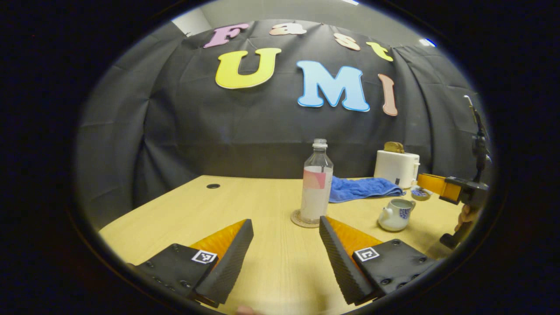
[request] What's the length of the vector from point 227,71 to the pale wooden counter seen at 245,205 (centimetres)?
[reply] Looks like 74.0 cm.
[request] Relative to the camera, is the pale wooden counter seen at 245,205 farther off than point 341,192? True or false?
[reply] false
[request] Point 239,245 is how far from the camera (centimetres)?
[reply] Approximately 9.1 cm.
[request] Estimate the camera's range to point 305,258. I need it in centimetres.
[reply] Somewhere near 18.5 cm.
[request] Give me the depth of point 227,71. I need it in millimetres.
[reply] About 575 mm from the camera.
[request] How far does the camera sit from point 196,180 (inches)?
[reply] Estimated at 24.5 in.
